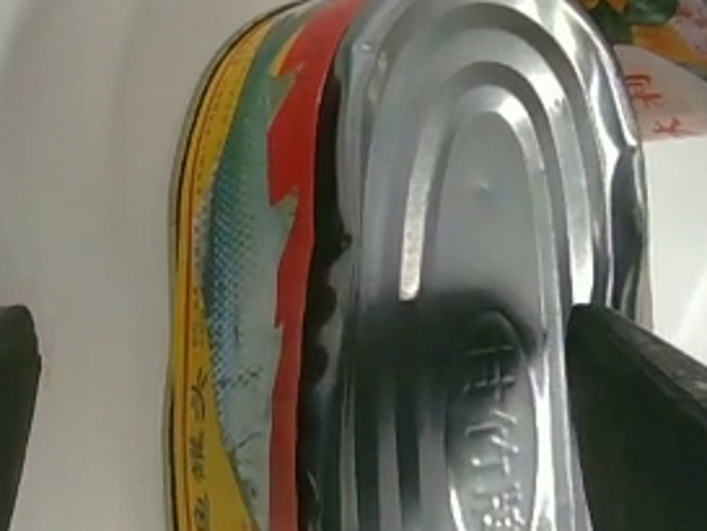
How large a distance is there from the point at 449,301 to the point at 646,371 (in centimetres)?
3.1

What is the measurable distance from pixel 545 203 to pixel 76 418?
3.01 inches

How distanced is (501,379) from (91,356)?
0.06 meters

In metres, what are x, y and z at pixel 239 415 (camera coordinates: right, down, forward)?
(-0.016, 0.021, 0.141)

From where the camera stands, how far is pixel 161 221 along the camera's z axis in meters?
0.16

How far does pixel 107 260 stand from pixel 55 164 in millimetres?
17

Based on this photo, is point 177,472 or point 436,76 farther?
point 177,472

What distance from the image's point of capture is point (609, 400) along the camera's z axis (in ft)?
0.41

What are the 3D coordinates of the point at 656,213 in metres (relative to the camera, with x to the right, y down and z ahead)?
(0.065, -0.011, 0.219)

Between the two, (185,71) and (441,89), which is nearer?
(441,89)

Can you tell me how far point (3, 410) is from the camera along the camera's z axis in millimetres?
132

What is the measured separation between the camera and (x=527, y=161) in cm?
14.6

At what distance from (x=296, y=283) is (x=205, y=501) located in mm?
41

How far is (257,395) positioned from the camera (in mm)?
137

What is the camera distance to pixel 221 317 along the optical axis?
146 millimetres

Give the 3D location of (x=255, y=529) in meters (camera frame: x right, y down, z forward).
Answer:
(-0.013, 0.035, 0.139)

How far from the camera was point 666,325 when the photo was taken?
0.22 m

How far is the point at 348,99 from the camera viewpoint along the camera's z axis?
129mm

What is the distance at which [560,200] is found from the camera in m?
0.15

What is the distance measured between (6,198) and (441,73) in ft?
0.21
